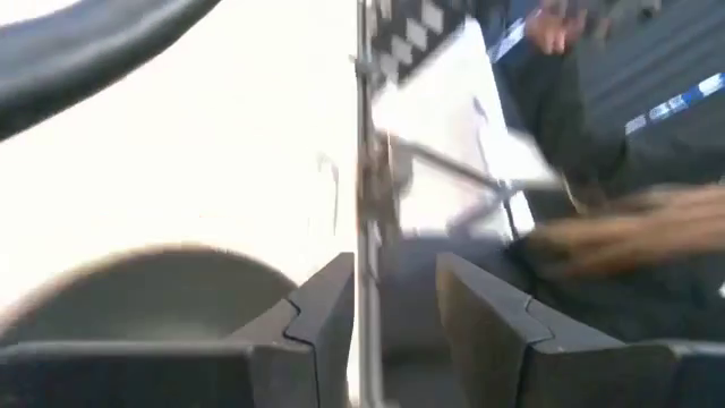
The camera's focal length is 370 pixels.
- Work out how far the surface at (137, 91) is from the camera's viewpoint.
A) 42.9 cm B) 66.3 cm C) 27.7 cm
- C
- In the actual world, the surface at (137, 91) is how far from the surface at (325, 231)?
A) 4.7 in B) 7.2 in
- B
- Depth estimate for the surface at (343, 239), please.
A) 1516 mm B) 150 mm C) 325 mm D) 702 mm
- C
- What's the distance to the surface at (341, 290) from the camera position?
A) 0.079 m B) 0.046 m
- A
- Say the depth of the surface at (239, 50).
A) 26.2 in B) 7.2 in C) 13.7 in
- C
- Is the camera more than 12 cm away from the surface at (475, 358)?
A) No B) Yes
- A
